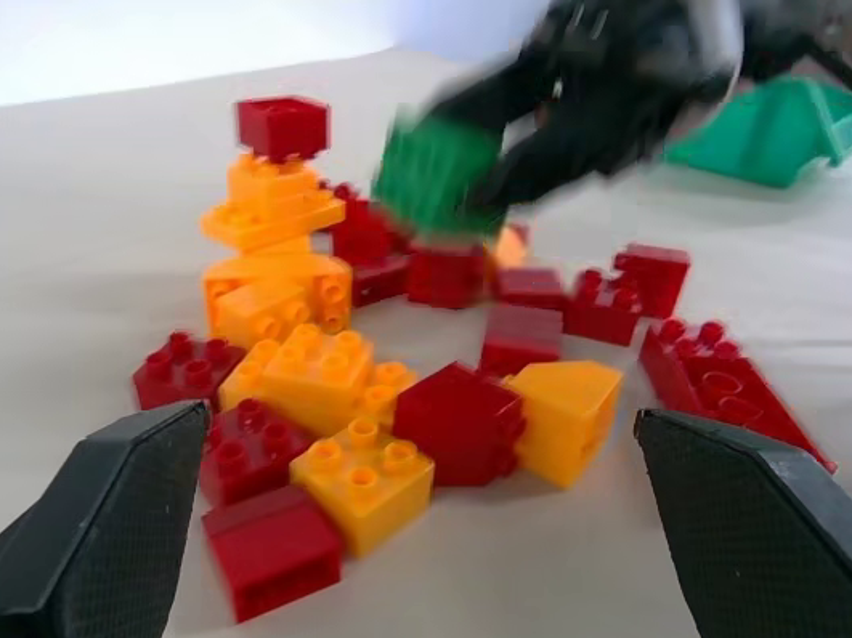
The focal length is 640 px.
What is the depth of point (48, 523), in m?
0.063
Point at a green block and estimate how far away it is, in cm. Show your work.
Pixel: (435, 159)
Edge pixels: (429, 234), (460, 125)
Size in the image = √((460 − 429)² + (234 − 125)²) = 113 px
Actual size ≈ 4.1 cm
Distance = focal length × actual size ÷ size in the image = 640 × 4.1 ÷ 113 = 23.2 cm
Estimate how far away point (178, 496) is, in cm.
8.9
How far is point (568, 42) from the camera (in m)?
0.217
